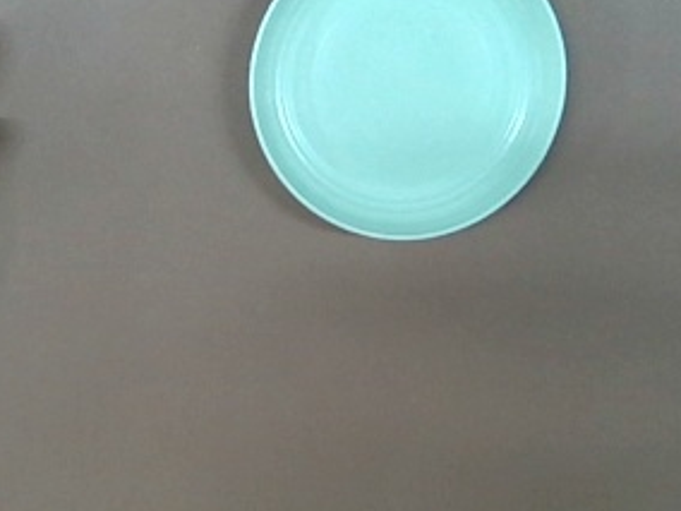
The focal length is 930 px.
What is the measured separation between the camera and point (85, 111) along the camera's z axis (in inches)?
23.55

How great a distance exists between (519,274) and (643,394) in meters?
0.128

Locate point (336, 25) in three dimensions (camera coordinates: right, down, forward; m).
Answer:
(-0.003, -0.148, 0.595)

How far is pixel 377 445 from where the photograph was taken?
0.672 m

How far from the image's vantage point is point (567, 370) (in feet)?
2.197

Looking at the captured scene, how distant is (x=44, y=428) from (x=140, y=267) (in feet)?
0.456

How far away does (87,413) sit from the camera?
25.55 inches

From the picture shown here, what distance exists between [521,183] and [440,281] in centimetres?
8.9

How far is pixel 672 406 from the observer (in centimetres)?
68.2

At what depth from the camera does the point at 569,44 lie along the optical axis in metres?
0.614

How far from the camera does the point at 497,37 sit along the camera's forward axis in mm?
603

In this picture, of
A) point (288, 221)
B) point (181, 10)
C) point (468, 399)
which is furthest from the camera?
point (468, 399)

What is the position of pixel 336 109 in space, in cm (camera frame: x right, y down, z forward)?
(-0.3, -9.6, 60.8)

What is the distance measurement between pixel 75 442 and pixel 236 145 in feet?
0.798

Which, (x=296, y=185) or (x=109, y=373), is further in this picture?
(x=109, y=373)

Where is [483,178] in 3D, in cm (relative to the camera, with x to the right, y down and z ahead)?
(9.2, -5.1, 61.8)

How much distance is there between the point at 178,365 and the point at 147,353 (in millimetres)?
23

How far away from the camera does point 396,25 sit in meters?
0.598

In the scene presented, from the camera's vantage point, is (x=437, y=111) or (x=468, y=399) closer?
(x=437, y=111)

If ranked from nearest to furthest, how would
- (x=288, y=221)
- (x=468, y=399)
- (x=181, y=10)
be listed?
(x=181, y=10) < (x=288, y=221) < (x=468, y=399)

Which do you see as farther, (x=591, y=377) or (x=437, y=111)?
(x=591, y=377)

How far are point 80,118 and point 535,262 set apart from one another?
0.322 m

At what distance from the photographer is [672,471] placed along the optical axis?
694 mm
